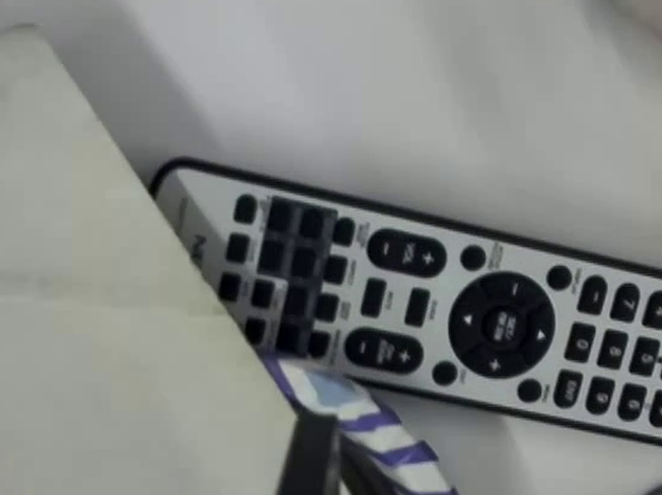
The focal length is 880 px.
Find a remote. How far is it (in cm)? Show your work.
Location: (462, 314)
Opposite edges: (468, 404), (508, 235)
Apparent size = sqrt((508 - 468)**2 + (404 - 235)**2) = 174 px
Physical size ~ 4.9 cm
Distance from the camera = focal length * physical size / apparent size = 880 * 4.9 / 174 = 24.8 cm
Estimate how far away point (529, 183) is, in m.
0.262
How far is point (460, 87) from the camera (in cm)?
25.4
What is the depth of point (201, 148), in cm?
24.7
